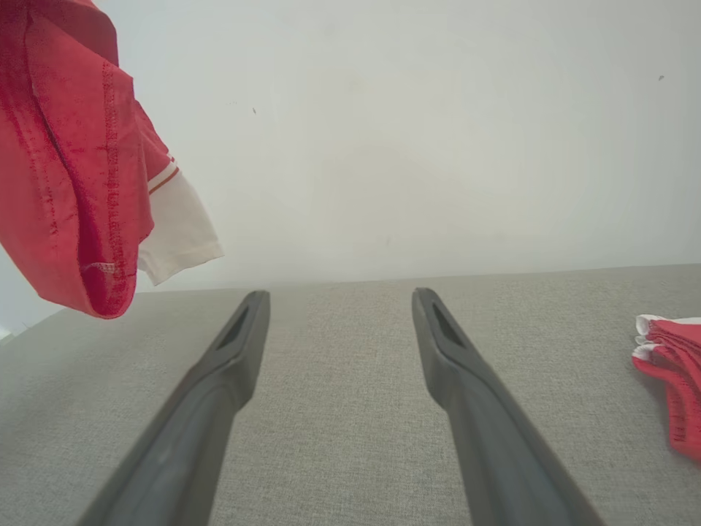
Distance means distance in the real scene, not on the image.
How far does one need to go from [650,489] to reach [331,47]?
594mm

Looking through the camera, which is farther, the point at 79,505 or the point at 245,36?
the point at 245,36

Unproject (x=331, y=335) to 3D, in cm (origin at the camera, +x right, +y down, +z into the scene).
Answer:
(-2.0, 7.7, 37.0)

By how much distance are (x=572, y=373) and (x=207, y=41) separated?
2.152 feet

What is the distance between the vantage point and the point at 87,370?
0.388 m

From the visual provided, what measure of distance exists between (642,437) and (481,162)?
423 mm

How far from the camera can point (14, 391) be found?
38.5 cm

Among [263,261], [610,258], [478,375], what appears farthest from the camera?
[263,261]

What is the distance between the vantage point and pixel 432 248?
0.610m

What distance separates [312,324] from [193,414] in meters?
0.333

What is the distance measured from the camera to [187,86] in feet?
1.970

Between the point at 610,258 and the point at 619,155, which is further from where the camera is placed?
the point at 610,258

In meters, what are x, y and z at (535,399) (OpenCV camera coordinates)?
(0.136, 0.101, 0.250)

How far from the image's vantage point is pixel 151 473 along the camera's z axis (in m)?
0.055

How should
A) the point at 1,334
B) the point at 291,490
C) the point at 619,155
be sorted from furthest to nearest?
1. the point at 1,334
2. the point at 619,155
3. the point at 291,490

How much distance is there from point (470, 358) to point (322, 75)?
56.0cm

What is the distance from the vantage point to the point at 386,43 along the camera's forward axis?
51.4cm

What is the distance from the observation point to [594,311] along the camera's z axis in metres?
0.336

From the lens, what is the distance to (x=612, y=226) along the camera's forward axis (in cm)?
53.1

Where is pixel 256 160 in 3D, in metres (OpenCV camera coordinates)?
(-0.160, -0.175, 0.621)

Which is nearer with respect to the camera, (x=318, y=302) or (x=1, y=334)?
(x=318, y=302)

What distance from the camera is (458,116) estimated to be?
52.6 centimetres
